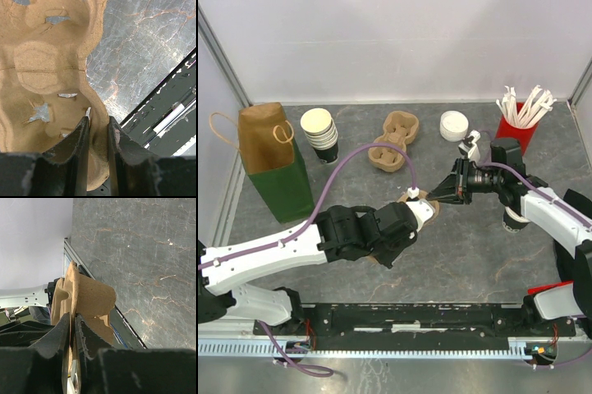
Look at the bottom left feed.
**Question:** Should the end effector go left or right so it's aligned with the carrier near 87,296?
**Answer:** right

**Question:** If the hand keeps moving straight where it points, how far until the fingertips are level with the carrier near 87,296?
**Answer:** about 2.0 centimetres

